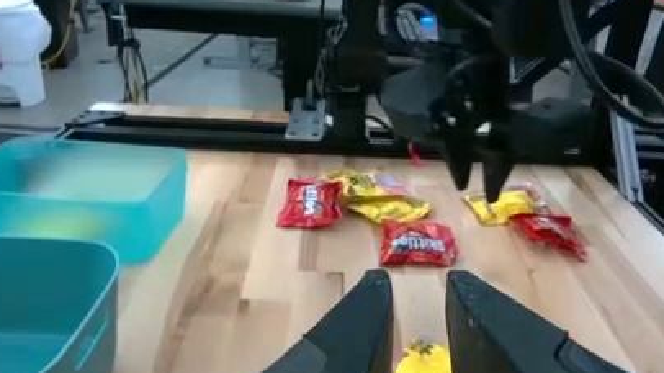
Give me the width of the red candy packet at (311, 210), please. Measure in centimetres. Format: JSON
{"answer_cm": 5.9}
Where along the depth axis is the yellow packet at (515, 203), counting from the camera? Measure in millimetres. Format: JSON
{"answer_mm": 610}
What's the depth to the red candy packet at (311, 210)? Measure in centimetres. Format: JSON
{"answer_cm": 56.1}
